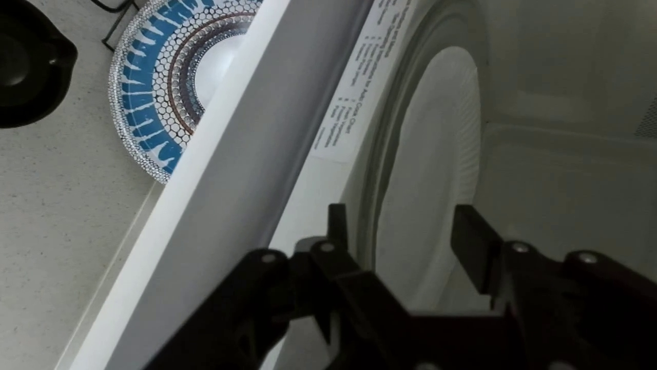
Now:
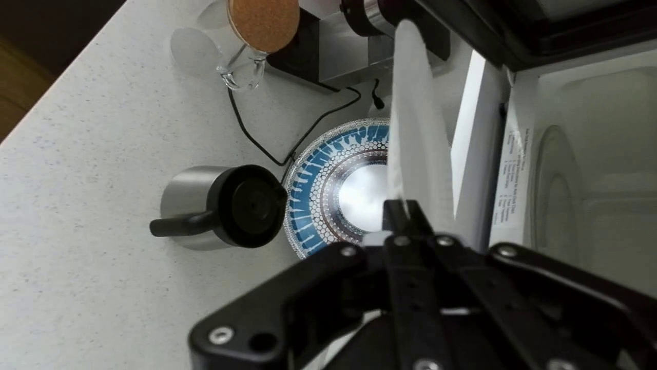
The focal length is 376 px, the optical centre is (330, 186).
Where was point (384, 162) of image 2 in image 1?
hidden
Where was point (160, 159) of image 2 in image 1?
out of view
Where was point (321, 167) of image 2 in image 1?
[178, 26]
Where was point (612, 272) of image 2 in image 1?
[493, 214]
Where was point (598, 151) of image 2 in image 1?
[520, 58]
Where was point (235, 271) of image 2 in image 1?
[25, 155]
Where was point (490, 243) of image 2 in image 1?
[299, 186]
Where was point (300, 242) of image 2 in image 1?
[130, 127]
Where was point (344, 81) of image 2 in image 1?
out of view
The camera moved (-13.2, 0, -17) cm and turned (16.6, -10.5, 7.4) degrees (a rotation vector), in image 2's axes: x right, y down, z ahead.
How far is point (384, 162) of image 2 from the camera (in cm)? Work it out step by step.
In image 1: hidden, so can't triangulate
Depth ≈ 87.9 cm
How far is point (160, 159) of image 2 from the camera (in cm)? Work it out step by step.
In image 1: out of view, so can't triangulate
Depth ≈ 66.4 cm
